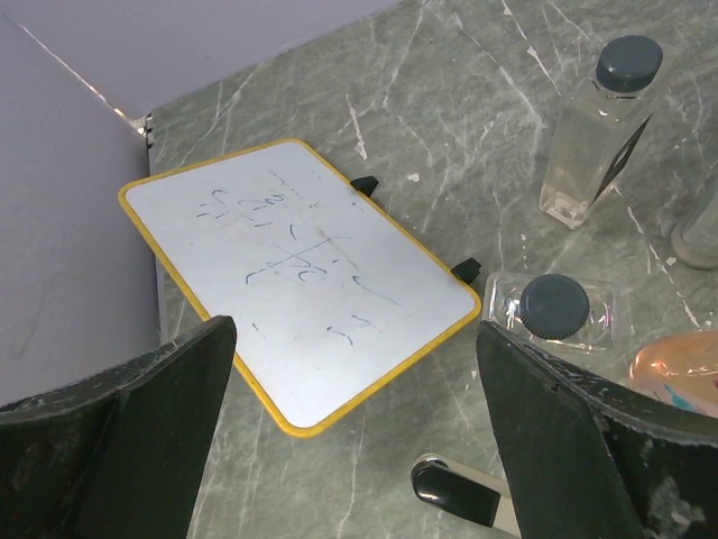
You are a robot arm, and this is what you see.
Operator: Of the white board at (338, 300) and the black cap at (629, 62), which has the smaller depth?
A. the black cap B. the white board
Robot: A. the black cap
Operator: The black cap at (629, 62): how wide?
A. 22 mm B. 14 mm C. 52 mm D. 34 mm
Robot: D. 34 mm
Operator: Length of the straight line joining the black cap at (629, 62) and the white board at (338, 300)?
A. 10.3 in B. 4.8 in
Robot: A. 10.3 in
